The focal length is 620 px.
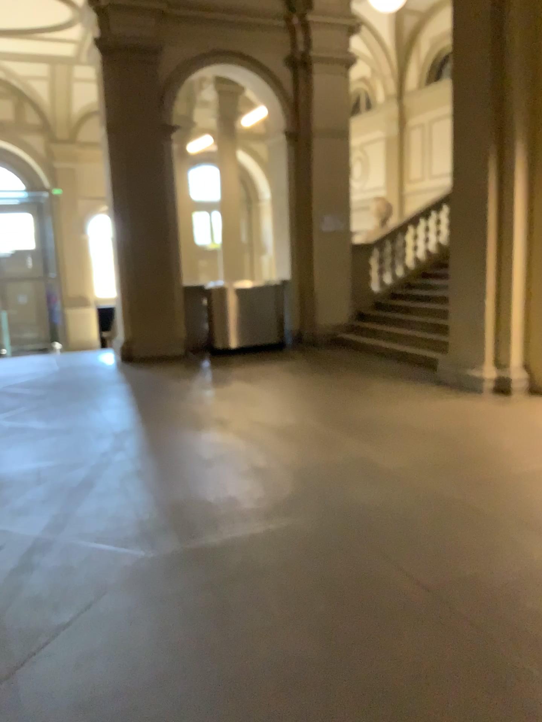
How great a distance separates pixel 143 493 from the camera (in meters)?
3.77

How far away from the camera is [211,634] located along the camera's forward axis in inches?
93.1

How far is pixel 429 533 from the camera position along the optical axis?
10.3ft

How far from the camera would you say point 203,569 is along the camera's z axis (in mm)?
2850

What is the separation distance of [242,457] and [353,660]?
2269 mm

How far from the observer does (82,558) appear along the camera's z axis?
9.82ft

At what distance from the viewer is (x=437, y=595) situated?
8.45ft

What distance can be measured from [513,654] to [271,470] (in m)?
2.11

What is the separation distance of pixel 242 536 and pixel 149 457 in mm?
1444

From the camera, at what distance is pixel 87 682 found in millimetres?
2137

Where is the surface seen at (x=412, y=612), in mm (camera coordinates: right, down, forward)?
(560, 1013, 2467)

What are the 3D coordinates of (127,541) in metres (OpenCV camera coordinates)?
(-0.74, 0.94, 3.16)

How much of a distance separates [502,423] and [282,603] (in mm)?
2998

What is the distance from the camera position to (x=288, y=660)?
221cm

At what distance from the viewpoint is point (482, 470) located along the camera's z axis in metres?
3.94

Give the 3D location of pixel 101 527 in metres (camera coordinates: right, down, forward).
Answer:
(-0.92, 0.91, 3.33)
